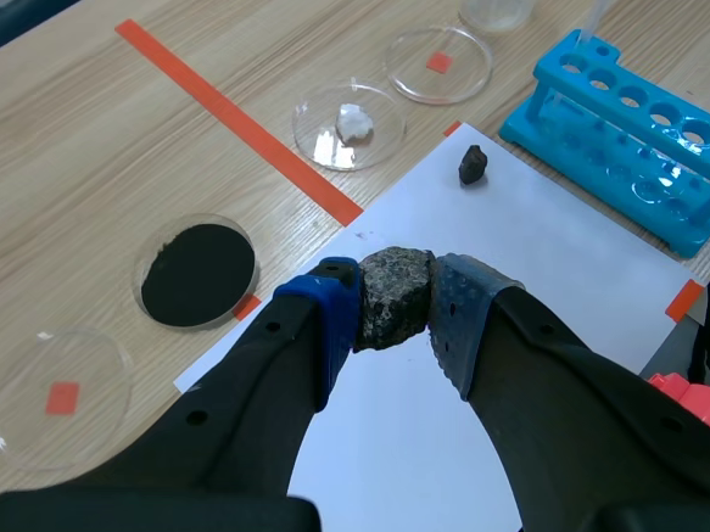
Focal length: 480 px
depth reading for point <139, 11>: 47.2 cm.
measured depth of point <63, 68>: 44.0 cm.
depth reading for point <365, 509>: 27.0 cm.
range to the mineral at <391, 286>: 13.4 cm.
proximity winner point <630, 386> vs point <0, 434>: Point <630, 386>.
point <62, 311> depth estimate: 33.3 cm.
